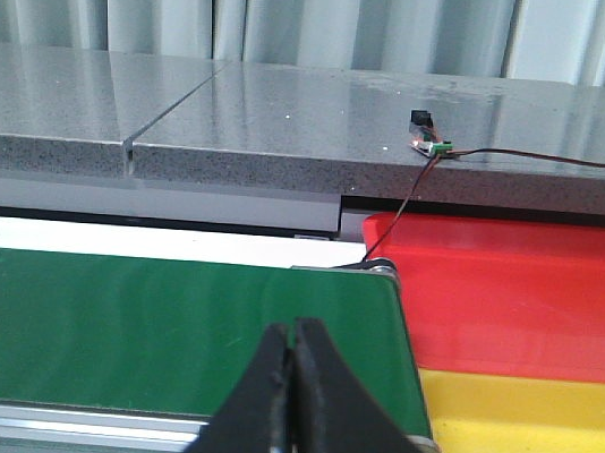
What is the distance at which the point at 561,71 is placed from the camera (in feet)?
3.700

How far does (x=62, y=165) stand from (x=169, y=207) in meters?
0.115

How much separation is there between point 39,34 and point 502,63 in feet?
3.201

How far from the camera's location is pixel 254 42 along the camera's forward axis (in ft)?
3.720

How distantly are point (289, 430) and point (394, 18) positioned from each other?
3.858ft

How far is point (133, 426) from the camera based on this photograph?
0.268 m

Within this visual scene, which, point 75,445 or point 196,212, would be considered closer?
point 75,445

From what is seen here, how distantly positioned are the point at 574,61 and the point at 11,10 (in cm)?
116.3

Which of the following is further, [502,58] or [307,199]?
[502,58]

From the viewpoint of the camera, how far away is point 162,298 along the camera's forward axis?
354 mm

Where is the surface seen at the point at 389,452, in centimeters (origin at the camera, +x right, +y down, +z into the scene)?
(1.1, 2.7, 6.9)

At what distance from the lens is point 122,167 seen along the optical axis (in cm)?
56.9

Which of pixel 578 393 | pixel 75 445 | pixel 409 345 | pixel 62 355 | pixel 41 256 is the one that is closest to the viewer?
pixel 75 445

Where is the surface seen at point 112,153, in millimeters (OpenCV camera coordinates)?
(-193, -74, 563)

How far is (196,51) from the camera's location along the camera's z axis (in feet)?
3.742

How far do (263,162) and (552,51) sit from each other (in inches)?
32.21

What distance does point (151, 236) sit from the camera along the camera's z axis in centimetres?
58.7

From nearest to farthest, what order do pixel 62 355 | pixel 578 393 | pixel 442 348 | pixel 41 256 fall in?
pixel 62 355, pixel 578 393, pixel 41 256, pixel 442 348

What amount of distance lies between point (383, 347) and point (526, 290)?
0.869 ft

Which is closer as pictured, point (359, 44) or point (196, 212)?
point (196, 212)

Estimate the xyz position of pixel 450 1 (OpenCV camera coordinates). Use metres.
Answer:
(0.296, -0.451, 1.123)

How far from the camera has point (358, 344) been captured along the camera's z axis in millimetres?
324

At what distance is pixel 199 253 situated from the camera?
22.07 inches
